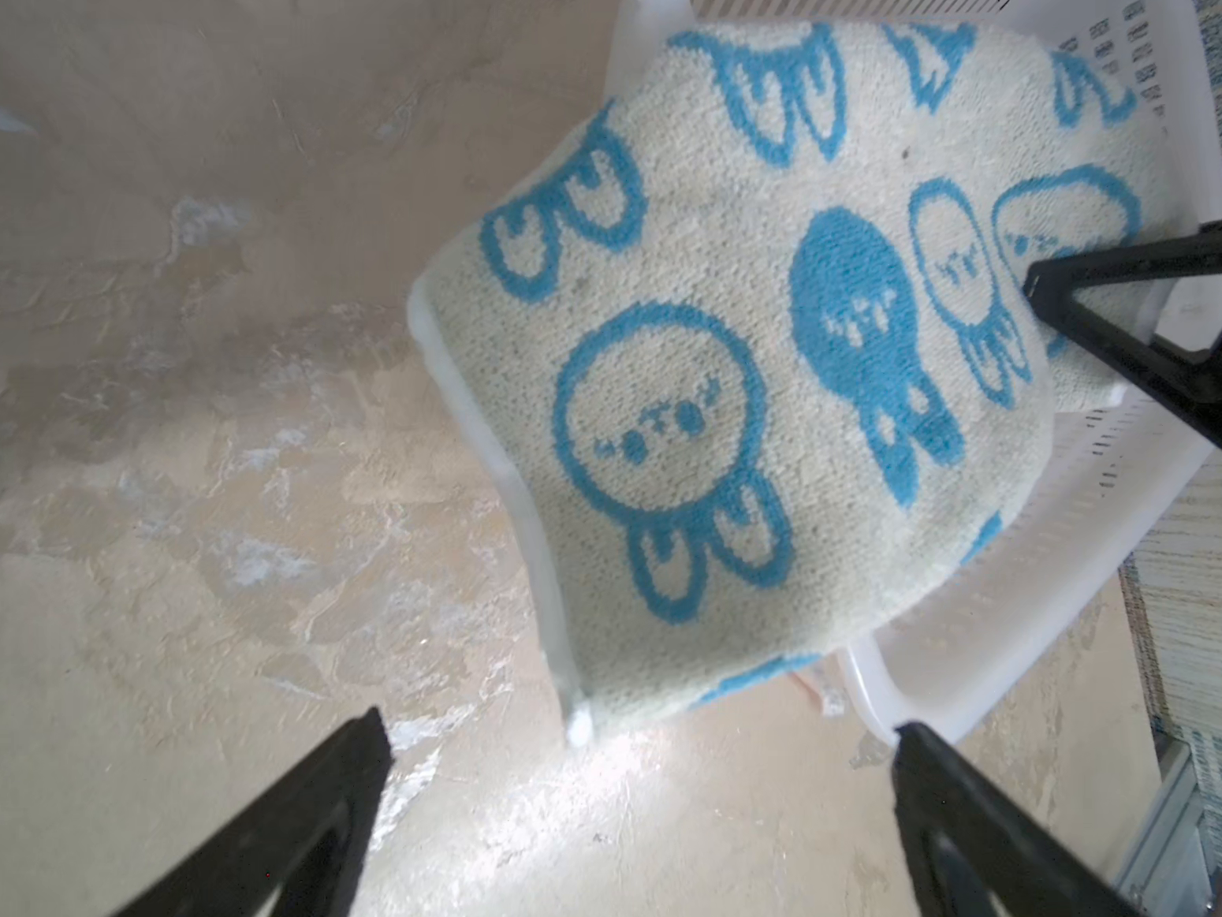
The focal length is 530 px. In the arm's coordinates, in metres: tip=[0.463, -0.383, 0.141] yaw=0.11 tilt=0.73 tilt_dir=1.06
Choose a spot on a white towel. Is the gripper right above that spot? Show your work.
White towel: pixel (727, 333)
Going straight down, the gripper lands at: (485, 630)
Offset right in the picture ≈ 0.022 m
Offset up in the picture ≈ 0.076 m
Picture right, in the arm's axes = (cos(yaw), sin(yaw)) = (cos(0.11), sin(0.11)) = (0.994, 0.110)
Picture up, in the arm's axes = (-sin(yaw), cos(yaw)) = (-0.110, 0.994)
Move = offset right * picture right + offset up * picture up = 0.022 * (0.994, 0.110) + 0.076 * (-0.110, 0.994) = (0.014, 0.078) m
Target = tip + move = (0.463, -0.383) + (0.014, 0.078) = (0.477, -0.305) m
Length of the move = sqrt(0.014^2 + 0.078^2) = 0.079 m
Lined up (within 0.02 m)? 0.079 >= 0.02, so no
